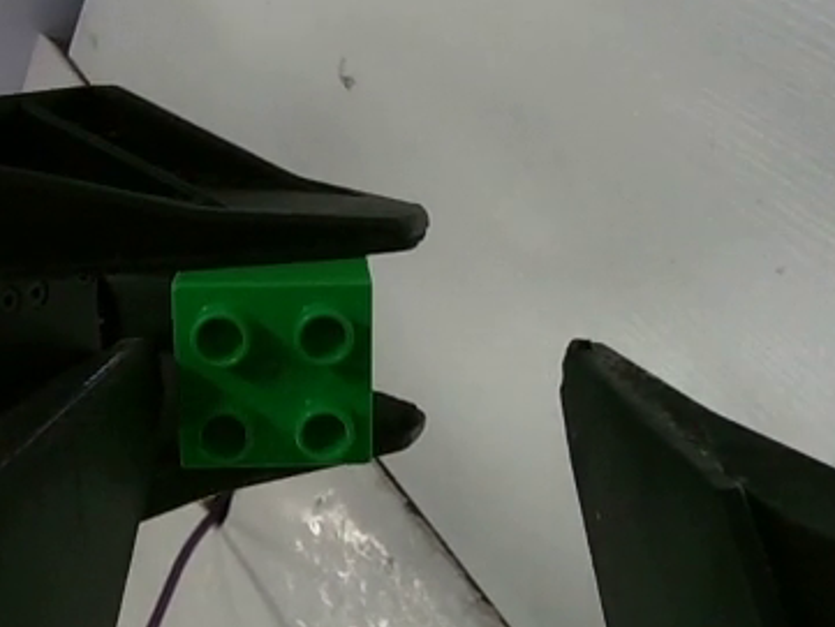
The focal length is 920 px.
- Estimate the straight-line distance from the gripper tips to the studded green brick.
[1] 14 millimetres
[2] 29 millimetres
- [1]
